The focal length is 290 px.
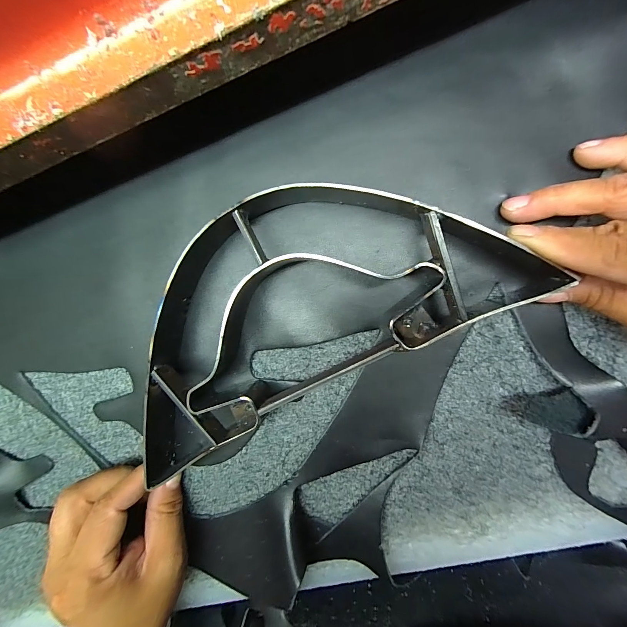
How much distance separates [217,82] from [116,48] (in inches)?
1.63

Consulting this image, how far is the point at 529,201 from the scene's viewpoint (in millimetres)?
162

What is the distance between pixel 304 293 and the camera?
0.641 feet

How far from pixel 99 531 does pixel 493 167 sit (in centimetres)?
31.6

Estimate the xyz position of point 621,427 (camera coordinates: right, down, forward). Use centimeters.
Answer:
(17.5, 6.5, 16.7)

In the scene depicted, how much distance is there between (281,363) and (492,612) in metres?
0.264

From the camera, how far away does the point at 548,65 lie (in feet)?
0.546

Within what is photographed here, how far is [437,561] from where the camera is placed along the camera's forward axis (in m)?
0.202

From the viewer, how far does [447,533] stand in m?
0.202

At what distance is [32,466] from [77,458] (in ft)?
0.115

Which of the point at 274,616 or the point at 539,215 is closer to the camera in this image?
the point at 539,215

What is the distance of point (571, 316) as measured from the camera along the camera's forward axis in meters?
0.179

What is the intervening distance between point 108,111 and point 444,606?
0.407 m

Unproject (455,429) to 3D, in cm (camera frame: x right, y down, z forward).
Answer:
(9.4, 7.7, 19.5)

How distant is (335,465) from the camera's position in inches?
7.93

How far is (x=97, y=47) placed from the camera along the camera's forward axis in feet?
0.412

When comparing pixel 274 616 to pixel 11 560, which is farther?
pixel 11 560

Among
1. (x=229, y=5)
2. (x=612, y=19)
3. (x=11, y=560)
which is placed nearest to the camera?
(x=229, y=5)

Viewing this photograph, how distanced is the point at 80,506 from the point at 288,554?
0.434ft

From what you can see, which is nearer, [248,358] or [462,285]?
[462,285]

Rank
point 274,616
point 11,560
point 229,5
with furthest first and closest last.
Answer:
point 11,560 > point 274,616 > point 229,5

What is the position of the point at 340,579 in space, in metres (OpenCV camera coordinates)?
(0.020, 0.193, 0.213)

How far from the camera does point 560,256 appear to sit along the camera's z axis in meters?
0.140
